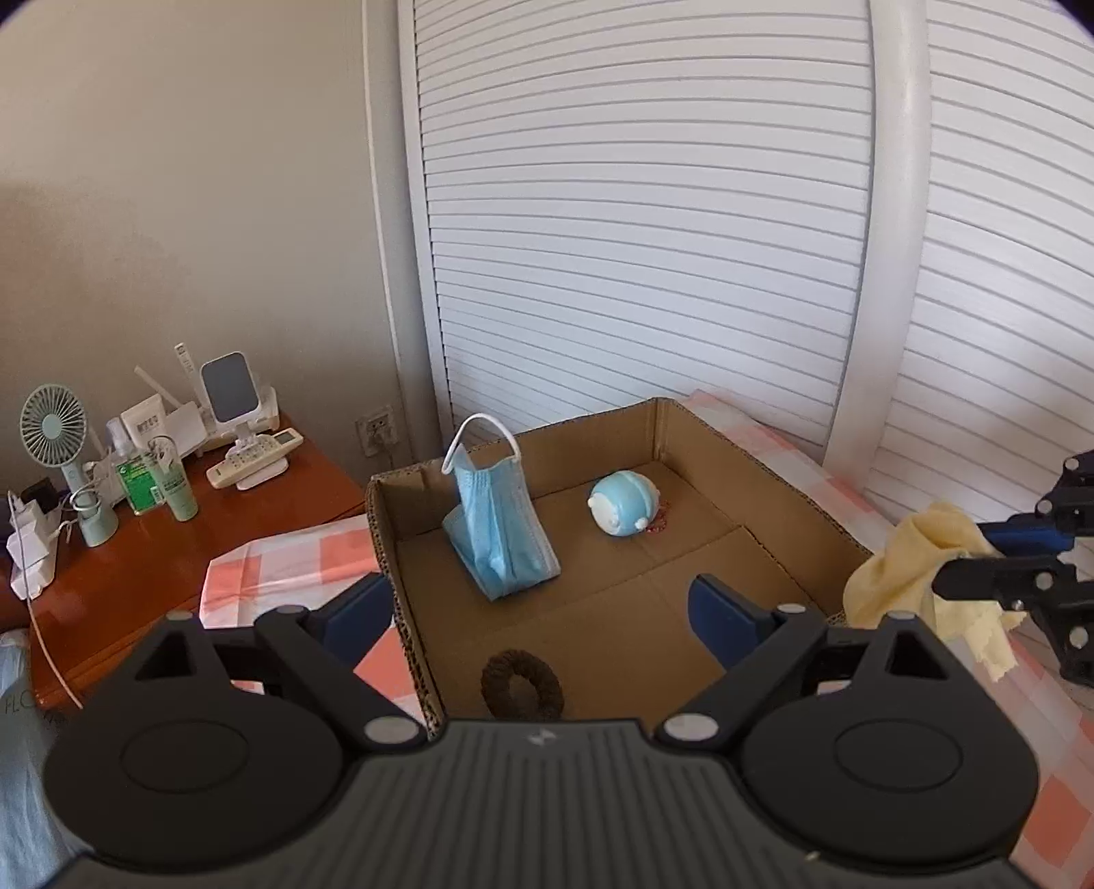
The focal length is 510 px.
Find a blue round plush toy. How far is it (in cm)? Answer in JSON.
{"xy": [626, 502], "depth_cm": 34.5}
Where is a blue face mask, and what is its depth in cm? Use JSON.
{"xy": [498, 526], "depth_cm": 30.2}
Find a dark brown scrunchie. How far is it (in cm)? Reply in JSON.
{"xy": [521, 688], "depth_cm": 26.1}
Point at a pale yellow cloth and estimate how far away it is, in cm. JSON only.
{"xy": [909, 574], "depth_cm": 13.7}
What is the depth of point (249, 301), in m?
0.711
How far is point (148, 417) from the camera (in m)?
0.440
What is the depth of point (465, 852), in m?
0.038
